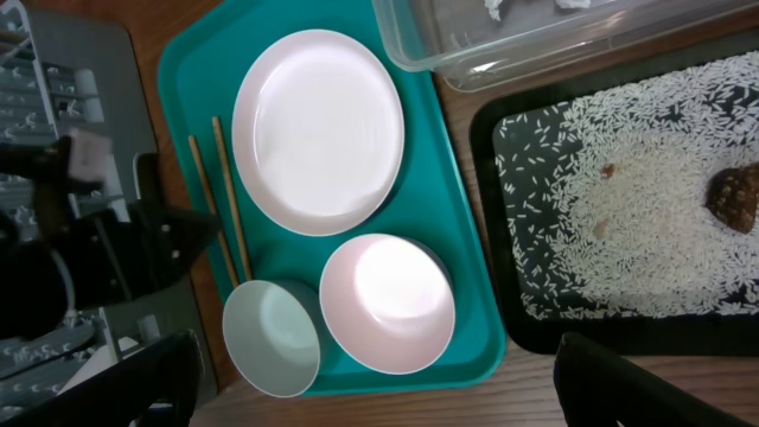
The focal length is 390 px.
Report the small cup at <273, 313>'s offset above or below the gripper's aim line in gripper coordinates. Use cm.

down 20.7 cm

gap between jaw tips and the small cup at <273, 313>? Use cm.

35.7 cm

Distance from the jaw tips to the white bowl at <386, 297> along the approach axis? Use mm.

220 mm

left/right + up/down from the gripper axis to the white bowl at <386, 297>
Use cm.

right 0.8 cm, down 14.8 cm

